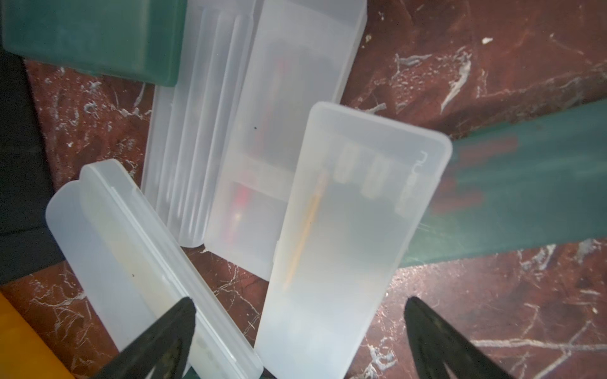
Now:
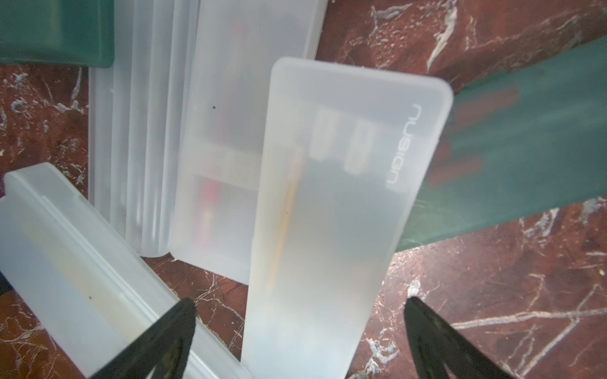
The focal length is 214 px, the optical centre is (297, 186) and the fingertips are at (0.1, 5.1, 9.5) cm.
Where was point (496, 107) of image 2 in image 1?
[498, 152]
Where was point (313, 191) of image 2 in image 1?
[334, 207]
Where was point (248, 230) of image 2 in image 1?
[273, 233]
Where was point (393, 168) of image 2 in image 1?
[401, 198]
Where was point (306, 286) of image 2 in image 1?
[319, 288]
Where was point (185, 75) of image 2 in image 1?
[233, 98]
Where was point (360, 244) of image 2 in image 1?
[369, 256]
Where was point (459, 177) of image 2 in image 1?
[461, 208]
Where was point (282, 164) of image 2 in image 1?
[310, 183]
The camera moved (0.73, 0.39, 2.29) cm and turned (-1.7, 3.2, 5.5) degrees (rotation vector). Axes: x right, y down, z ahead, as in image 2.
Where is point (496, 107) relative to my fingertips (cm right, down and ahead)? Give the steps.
In image 1: (498, 152)
Lens distortion: small
Corrected for the turn = (498, 152) rotated by (1.7, -3.2, -5.5) degrees = (474, 129)
Parallax in x = 474 - 496 = -22 px
Pixels from centre = 474 - 297 = 177 px
Depth = (focal length * move right - pixels from centre * move ahead) / parallax = (214 * 0.73 - 177 * 2.29) / (-22) = (156.22 - 405.33) / (-22) = -249.11 / (-22) = 11.3 cm
Right of the camera: about 10.6 cm
Down from the camera: about -3.9 cm
From the fingertips = (right, down, depth) - fingertips = (10.6, -3.9, 11.3) - (0.1, 5.1, 9.5) = (10.5, -9.0, 1.8) cm
Between the fingers? no
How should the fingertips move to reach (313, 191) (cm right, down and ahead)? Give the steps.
In image 1: (334, 207)
Lens distortion: small
Corrected for the turn = (334, 207) rotated by (1.7, -3.2, -5.5) degrees = (323, 197)
Parallax in x = 323 - 313 = 10 px
Pixels from centre = 323 - 297 = 26 px
Depth = (focal length * move right - pixels from centre * move ahead) / parallax = (214 * 0.73 - 26 * 2.29) / 10 = (156.22 - 59.54) / 10 = 96.68 / 10 = 9.7 cm
Right of the camera = (x - centre x) * depth / focal length = (313 - 297) * 9.7 / 214 = 0.7 cm
Down from the camera = (y - centre y) * depth / focal length = (191 - 186) * 9.7 / 214 = 0.2 cm
From the fingertips = (right, down, depth) - fingertips = (0.7, 0.2, 9.7) - (0.1, 5.1, 9.5) = (0.6, -4.9, 0.2) cm
Between the fingers? no
